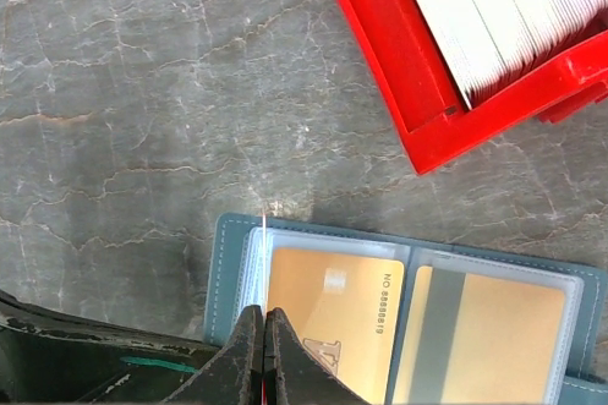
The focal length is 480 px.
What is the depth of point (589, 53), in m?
0.117
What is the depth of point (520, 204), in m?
0.195
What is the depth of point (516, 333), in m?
0.184
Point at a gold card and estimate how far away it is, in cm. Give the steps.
Pixel: (481, 335)
Edge pixels: (406, 334), (553, 358)
Apparent size = √((553 − 406)² + (358 − 334)²) = 149 px
True size ≈ 5.5 cm
Distance from the camera = focal length × true size ÷ apparent size = 480 × 5.5 ÷ 149 = 17.7 cm
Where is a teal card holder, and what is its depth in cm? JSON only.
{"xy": [584, 395], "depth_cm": 17.8}
